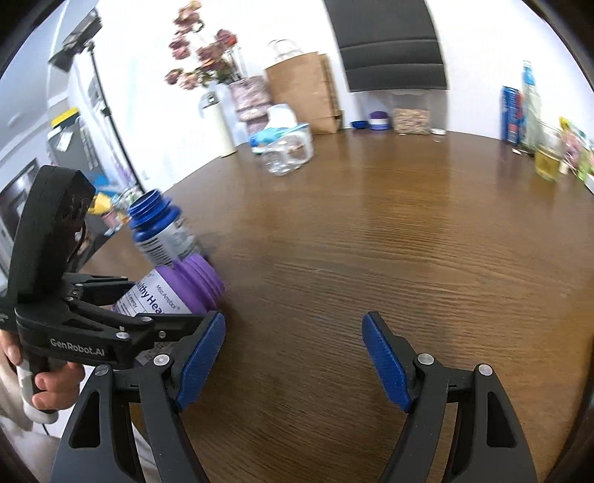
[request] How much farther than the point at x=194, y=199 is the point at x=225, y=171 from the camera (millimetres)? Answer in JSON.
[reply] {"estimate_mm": 101}
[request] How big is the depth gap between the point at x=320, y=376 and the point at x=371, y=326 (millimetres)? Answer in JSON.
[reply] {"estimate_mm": 28}
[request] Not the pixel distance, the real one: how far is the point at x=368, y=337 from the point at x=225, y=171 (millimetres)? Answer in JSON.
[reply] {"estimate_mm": 546}
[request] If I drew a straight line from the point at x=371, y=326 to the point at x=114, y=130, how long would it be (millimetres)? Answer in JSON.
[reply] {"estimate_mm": 1144}
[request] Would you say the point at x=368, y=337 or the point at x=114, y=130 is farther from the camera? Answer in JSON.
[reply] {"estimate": "point at x=114, y=130"}
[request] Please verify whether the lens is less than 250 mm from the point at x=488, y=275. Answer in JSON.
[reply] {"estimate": true}
